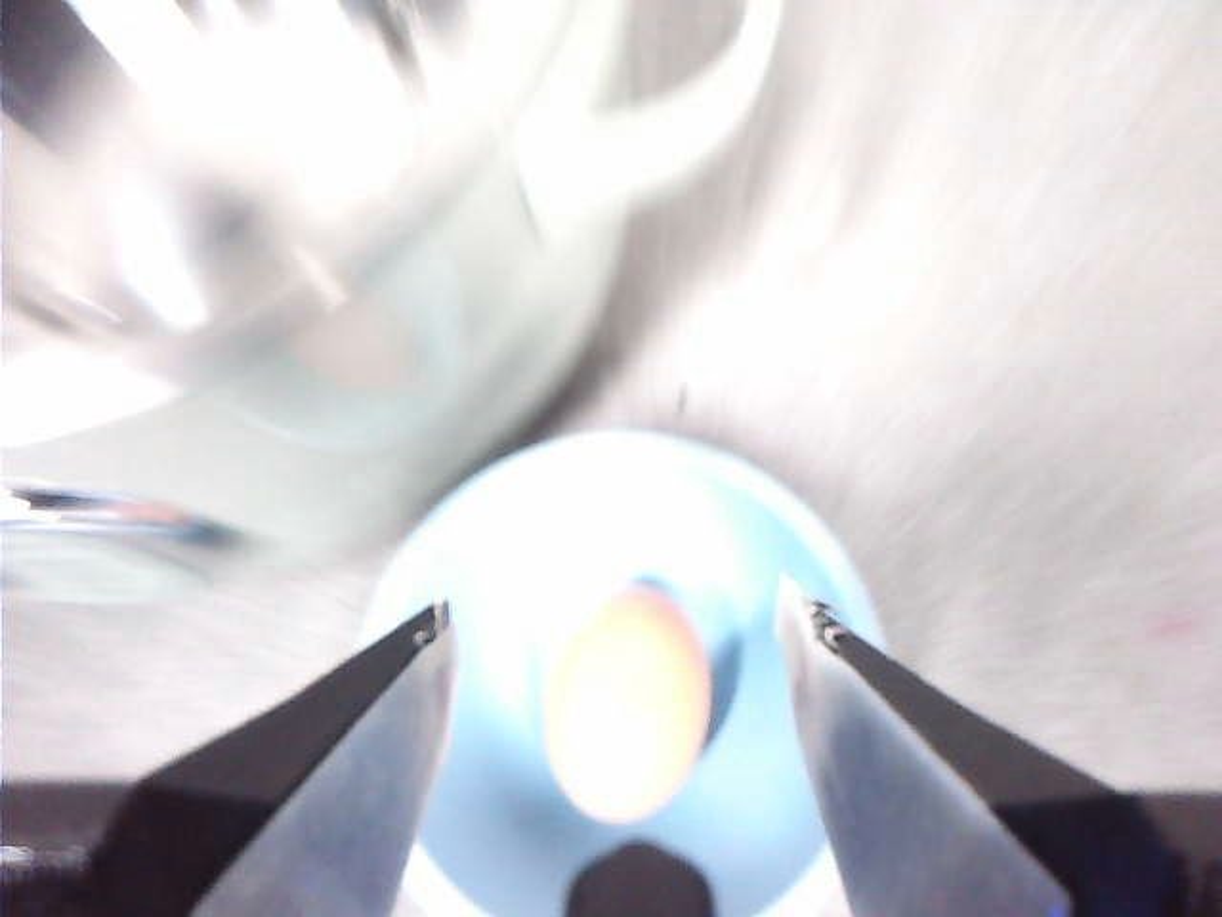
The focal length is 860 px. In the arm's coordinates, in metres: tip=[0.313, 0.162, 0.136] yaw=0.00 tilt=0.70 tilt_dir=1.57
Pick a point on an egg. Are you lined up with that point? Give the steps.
Egg: at (631, 703)
Spot straight below the gripper: (620, 668)
Error right in the image ~ 0.003 m
Error up in the image ~ -0.009 m
Image right, in the arm's axes = (cos(yaw), sin(yaw)) = (cos(0.00), sin(0.00)) = (1.000, 0.000)
Image up, in the arm's axes = (-sin(yaw), cos(yaw)) = (0.000, 1.000)
Move = error right * image right + error up * image up = 0.003 * (1.000, 0.000) + (-0.009) * (0.000, 1.000) = (0.003, -0.009) m
Target = tip + move = (0.313, 0.162) + (0.003, -0.009) = (0.316, 0.153) m
Distance to move = sqrt(0.003**2 + (-0.009)**2) = 0.009 m
Lined up (within 0.02 m)? 0.009 < 0.02, so yes
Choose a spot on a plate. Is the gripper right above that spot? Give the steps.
Plate: at (478, 554)
Spot straight below the gripper: (620, 668)
Error right in the image ~ -0.037 m
Error up in the image ~ 0.027 m
Image right, in the arm's axes = (cos(yaw), sin(yaw)) = (cos(0.00), sin(0.00)) = (1.000, 0.000)
Image up, in the arm's axes = (-sin(yaw), cos(yaw)) = (0.000, 1.000)
Move = error right * image right + error up * image up = -0.037 * (1.000, 0.000) + 0.027 * (0.000, 1.000) = (-0.037, 0.027) m
Target = tip + move = (0.313, 0.162) + (-0.037, 0.027) = (0.276, 0.189) m
Distance to move = sqrt((-0.037)**2 + 0.027**2) = 0.046 m
Lined up (within 0.02 m)? 0.046 >= 0.02, so no
